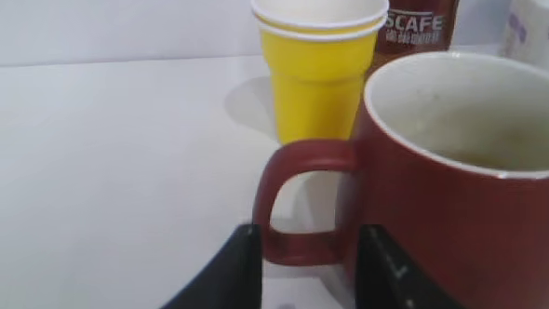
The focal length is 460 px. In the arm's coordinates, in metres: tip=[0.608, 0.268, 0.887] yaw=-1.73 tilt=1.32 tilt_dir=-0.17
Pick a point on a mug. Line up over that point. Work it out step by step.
Mug: at (475, 196)
Spot straight below the gripper: below the picture
Gap right in the picture ≈ 0.046 m
Gap up in the picture ≈ 0.017 m
Picture right, in the arm's axes = (cos(yaw), sin(yaw)) = (cos(-1.73), sin(-1.73)) = (-0.159, -0.987)
Picture up, in the arm's axes = (-sin(yaw), cos(yaw)) = (0.987, -0.159)
Move = gap right × picture right + gap up × picture up = 0.046 × (-0.159, -0.987) + 0.017 × (0.987, -0.159) = (0.009, -0.048) m
New position = tip + move = (0.608, 0.268) + (0.009, -0.048) = (0.617, 0.220) m
Length of the move = √(0.009² + (-0.048)²) = 0.049 m
Lined up to begin with (within 0.02 m)? 0.049 ≥ 0.02, so no
